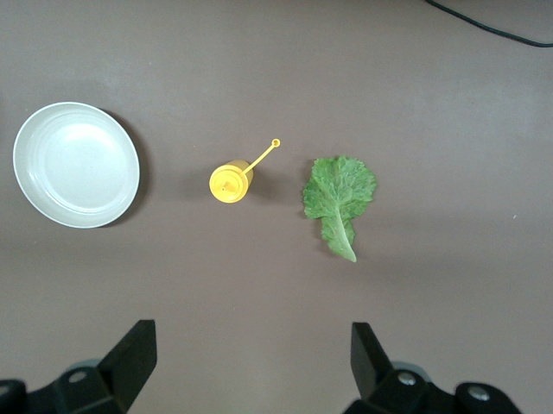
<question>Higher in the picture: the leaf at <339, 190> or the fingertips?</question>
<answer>the leaf at <339, 190></answer>
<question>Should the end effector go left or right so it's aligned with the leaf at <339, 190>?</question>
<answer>right</answer>
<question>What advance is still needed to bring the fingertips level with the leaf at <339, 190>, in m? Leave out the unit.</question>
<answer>0.380</answer>
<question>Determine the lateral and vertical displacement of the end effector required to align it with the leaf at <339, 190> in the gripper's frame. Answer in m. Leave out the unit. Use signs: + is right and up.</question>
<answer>0.112, 0.046</answer>
